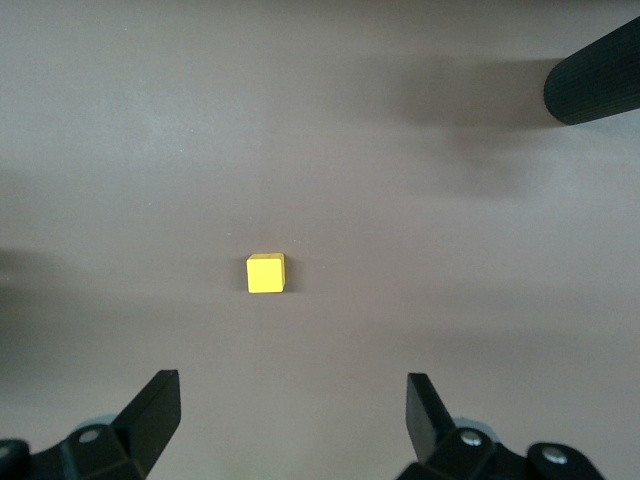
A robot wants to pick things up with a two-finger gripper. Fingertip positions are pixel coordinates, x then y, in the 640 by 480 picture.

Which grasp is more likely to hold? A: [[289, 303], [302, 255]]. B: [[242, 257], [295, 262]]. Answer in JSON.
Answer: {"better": "B", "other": "slips"}

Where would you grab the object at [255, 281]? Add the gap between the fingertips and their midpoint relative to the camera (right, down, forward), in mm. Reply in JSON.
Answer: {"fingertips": [[260, 295], [273, 247]], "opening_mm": 77, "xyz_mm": [-83, 45, 578]}

